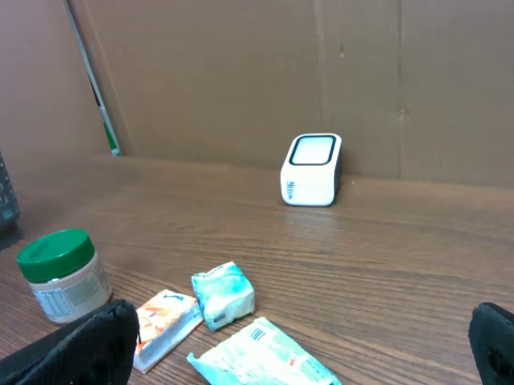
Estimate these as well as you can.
Right now, the green-lidded container at 58,260 is 355 millimeters from the gripper tips.
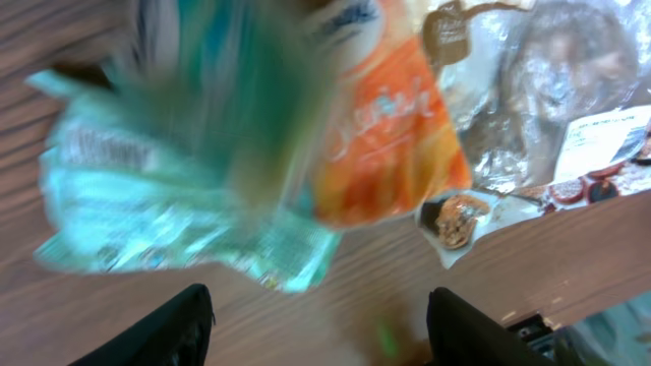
Right now, the white label at 604,136 is 163 millimeters from the gripper tips.
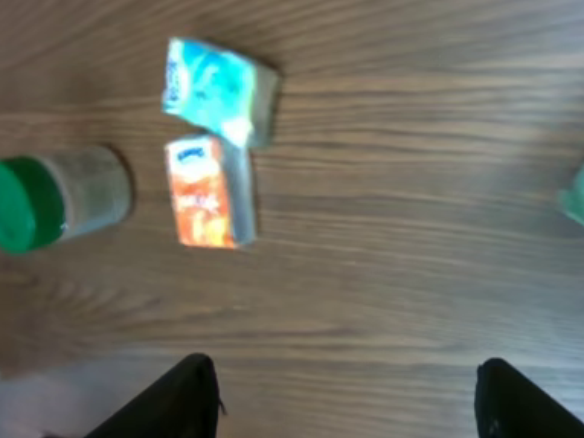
Right now, the green-lidded container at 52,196 is 317 millimeters from the gripper tips.
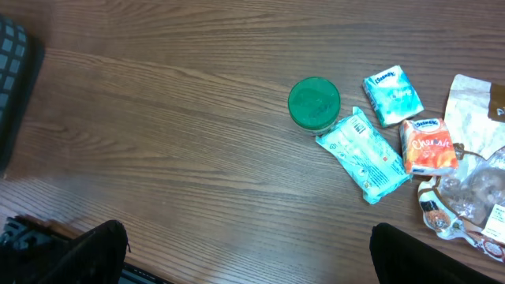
Right now, the jar is 258 millimeters from the gripper tips.
